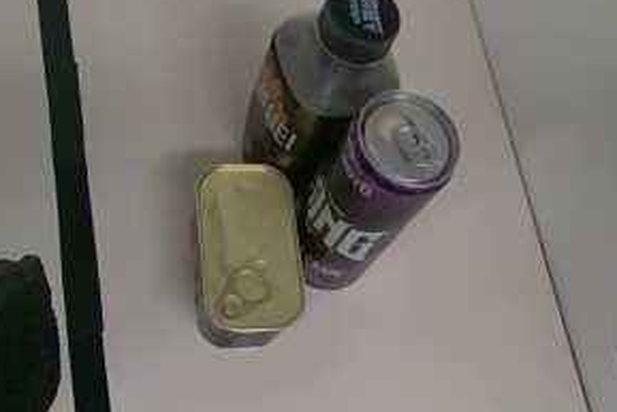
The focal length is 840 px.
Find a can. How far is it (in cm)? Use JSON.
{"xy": [396, 156], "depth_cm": 41.0}
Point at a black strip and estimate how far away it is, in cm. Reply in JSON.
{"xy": [65, 82], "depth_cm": 52.5}
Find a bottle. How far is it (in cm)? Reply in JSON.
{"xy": [329, 65], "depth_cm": 43.3}
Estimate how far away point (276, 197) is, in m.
0.490
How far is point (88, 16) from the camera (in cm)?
54.9
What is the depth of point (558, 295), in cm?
59.4
